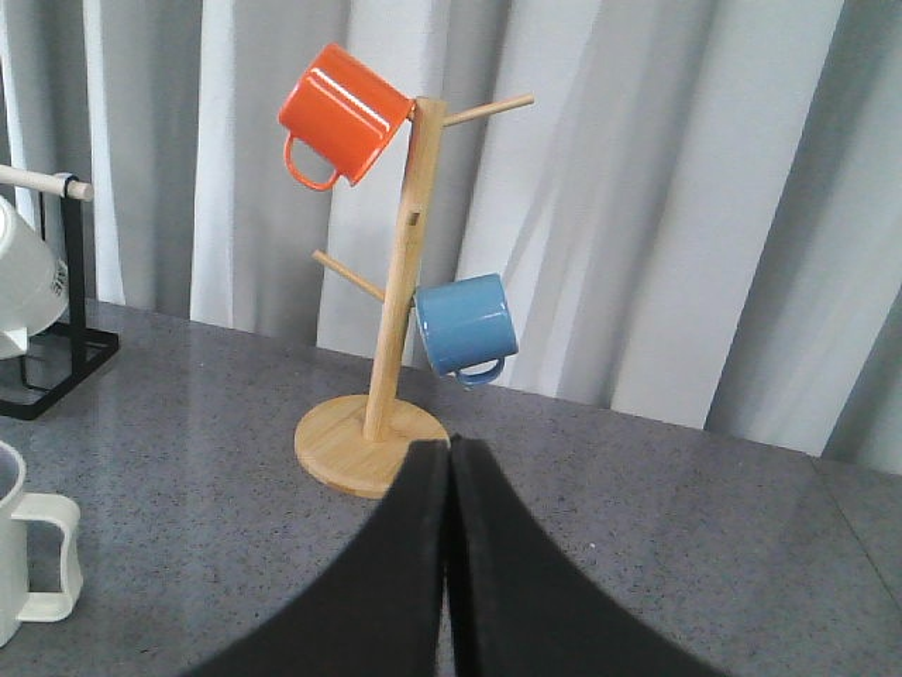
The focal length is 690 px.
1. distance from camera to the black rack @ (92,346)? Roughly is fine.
0.64 m
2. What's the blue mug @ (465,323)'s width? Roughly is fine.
0.07 m
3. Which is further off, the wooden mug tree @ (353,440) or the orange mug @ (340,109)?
The wooden mug tree
